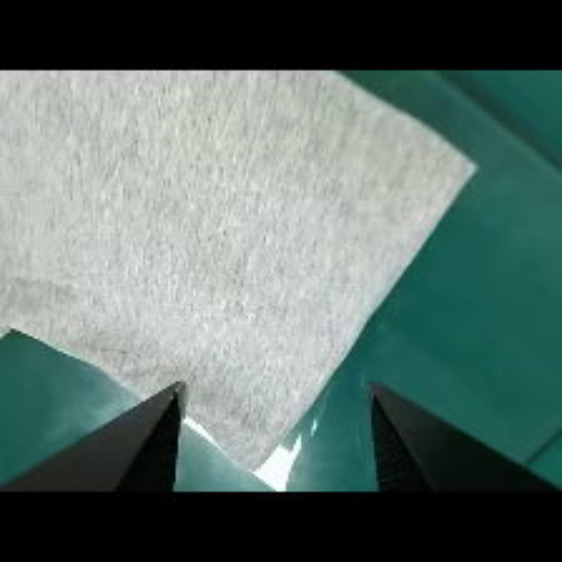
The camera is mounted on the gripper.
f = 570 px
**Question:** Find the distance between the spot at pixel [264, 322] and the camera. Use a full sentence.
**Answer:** In camera coordinates, the spot at pixel [264, 322] has a depth of 263 mm.

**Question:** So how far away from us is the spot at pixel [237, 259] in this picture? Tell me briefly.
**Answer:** The spot at pixel [237, 259] sits 257 mm from the camera.

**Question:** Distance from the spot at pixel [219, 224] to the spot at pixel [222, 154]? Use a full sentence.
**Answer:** The Euclidean distance from the spot at pixel [222, 154] to the spot at pixel [219, 224] measures 30 mm.

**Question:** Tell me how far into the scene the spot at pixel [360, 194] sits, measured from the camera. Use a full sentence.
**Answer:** Measured from the camera, the spot at pixel [360, 194] is 242 mm away.

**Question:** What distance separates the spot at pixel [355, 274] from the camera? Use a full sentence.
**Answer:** From where the picture was taken, the spot at pixel [355, 274] is about 251 mm away.

